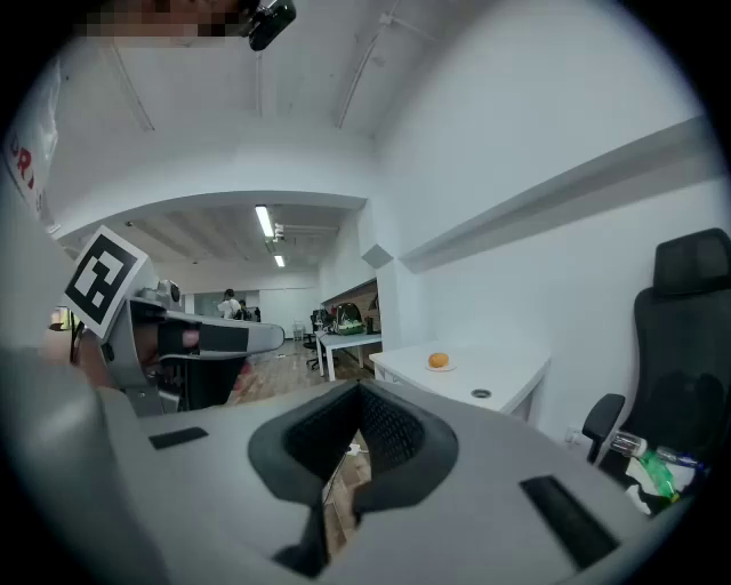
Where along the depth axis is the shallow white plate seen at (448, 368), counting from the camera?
Depth: 708 mm.
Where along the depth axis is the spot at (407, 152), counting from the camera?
Depth: 1233 mm.
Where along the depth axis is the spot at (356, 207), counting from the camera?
Depth: 1790 mm.
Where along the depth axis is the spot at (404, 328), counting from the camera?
Depth: 1480 mm.
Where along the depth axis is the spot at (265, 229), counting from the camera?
Depth: 3239 mm.
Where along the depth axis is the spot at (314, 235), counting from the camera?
Depth: 4056 mm.
